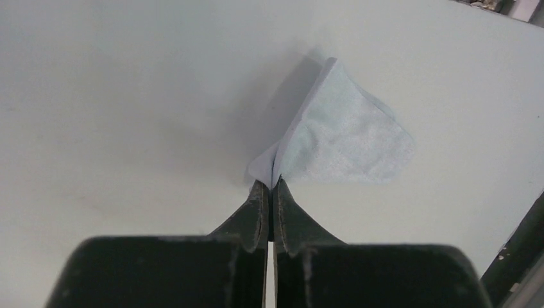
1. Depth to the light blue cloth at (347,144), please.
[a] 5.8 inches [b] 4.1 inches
[a]
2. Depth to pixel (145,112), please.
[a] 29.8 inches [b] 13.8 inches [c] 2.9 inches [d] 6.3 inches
[d]
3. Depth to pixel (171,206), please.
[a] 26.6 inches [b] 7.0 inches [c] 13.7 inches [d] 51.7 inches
[b]
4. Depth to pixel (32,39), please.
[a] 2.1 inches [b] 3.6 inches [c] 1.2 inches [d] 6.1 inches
[d]
